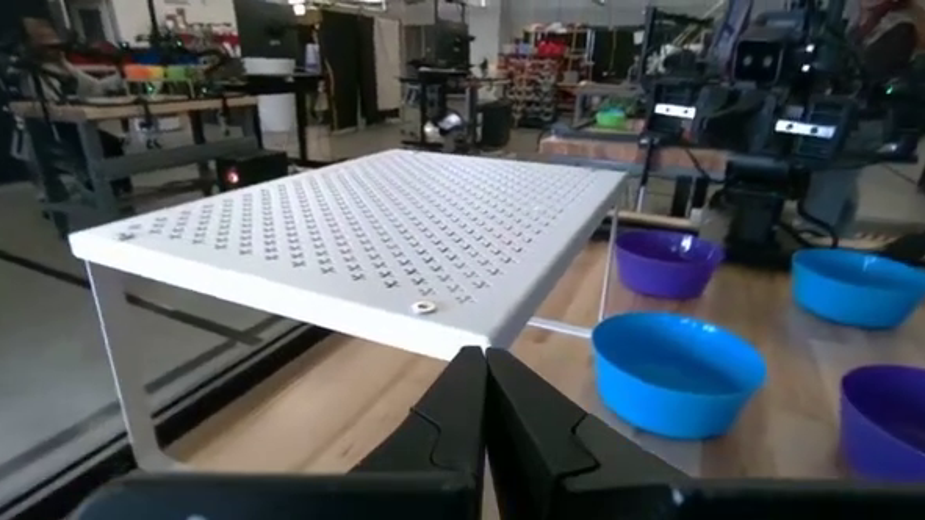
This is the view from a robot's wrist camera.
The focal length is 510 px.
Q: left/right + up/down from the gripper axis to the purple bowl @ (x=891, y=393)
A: Go 308 millimeters to the right and 139 millimeters down.
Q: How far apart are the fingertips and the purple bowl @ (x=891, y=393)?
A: 400 millimeters away.
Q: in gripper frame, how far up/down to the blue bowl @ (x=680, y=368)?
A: In the gripper frame, the vertical correction needed to align with the blue bowl @ (x=680, y=368) is 151 millimeters down.
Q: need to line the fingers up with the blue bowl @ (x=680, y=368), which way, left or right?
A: Right, judging by the image.
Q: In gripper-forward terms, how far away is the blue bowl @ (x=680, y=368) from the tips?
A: It's 274 millimeters.
